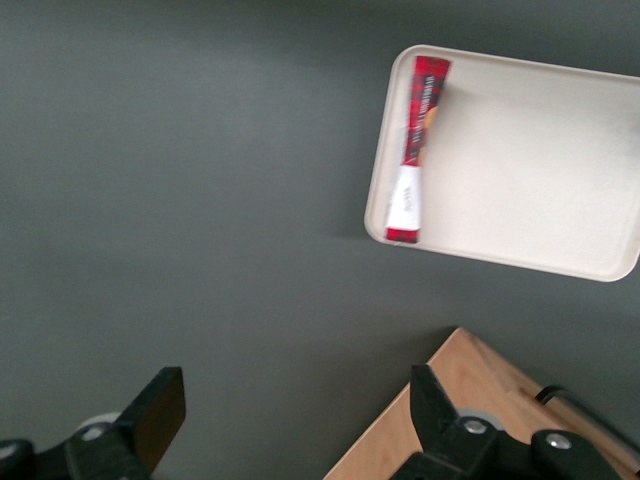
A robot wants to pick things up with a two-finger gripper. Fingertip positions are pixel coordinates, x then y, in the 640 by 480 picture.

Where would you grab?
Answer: [[392, 150], [428, 156]]

